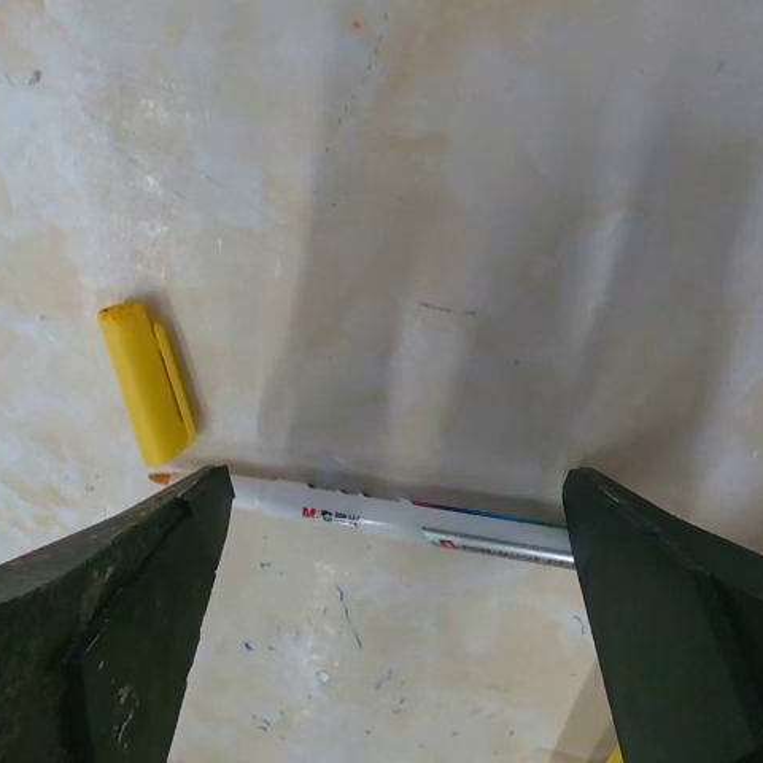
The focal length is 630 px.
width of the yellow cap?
1.5 cm
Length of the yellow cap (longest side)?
4.1 cm or so.
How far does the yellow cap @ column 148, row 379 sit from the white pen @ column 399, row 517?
Somewhere around 7.2 cm.
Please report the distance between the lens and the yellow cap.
I'd estimate 15.3 cm.
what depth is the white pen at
16.0 cm.
